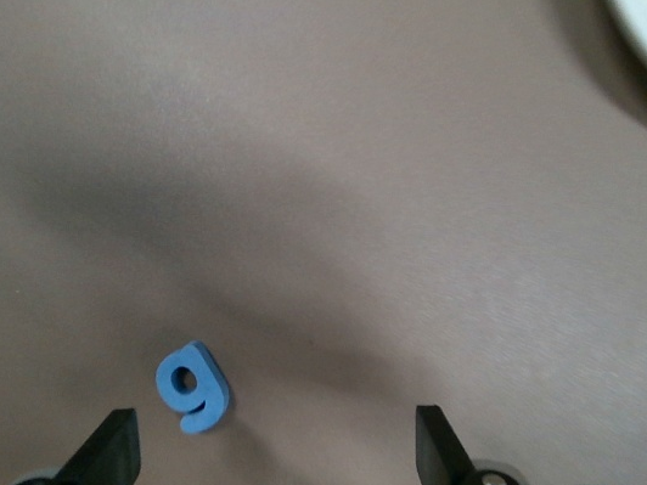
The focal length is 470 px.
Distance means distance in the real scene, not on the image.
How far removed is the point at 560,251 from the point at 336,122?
0.338ft

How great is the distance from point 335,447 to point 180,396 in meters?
0.066

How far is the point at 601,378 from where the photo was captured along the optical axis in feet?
0.607

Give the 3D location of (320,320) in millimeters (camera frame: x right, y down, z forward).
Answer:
(-1, 32, 194)

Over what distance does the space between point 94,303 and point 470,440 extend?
0.548ft

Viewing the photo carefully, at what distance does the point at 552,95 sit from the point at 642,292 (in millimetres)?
85

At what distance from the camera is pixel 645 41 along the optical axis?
0.561 ft

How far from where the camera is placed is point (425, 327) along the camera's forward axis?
0.190 m

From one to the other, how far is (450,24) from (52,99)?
0.574ft

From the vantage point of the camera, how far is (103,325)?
20.0cm

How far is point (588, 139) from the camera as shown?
18.7 cm

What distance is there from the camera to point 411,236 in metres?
0.192

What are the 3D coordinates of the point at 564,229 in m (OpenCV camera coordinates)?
(0.095, -0.005, 0.187)

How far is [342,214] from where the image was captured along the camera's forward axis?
0.194 meters

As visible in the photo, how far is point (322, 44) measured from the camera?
0.197 m

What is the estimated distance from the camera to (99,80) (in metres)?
0.204

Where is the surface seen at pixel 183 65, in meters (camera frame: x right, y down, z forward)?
(-0.061, -0.077, 0.201)

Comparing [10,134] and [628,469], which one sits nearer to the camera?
[628,469]

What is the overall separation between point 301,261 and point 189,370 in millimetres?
66
